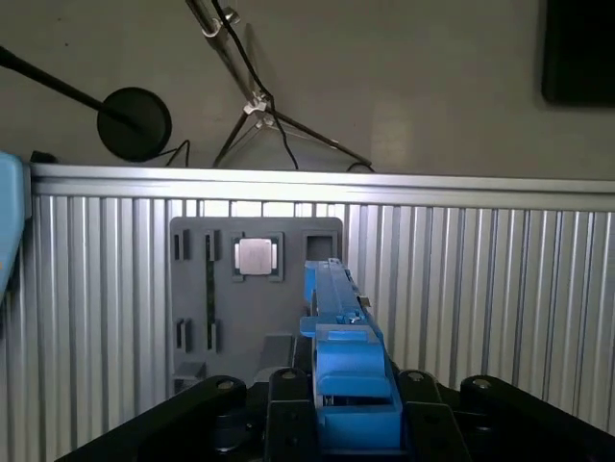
* **Euclidean the spot at x=575, y=424–the small square chip @ x=257, y=256:** 374 mm
* **more distant: the disk @ x=332, y=290 or the spot at x=575, y=424:** the disk @ x=332, y=290
* **more remote of the spot at x=438, y=80 and the grey fixture plate @ x=197, y=290:** the spot at x=438, y=80
* **camera distance difference the spot at x=492, y=108 vs the spot at x=143, y=369:** 780 mm
* **the small square chip @ x=257, y=256/the spot at x=440, y=87 farther from lens:** the spot at x=440, y=87
* **the spot at x=440, y=87 / the disk @ x=332, y=290 distance:** 1260 mm
* **depth separation the spot at x=102, y=443 to the spot at x=253, y=245:** 363 mm
* **distance between the spot at x=253, y=245 and the grey fixture plate @ x=197, y=290:** 87 mm
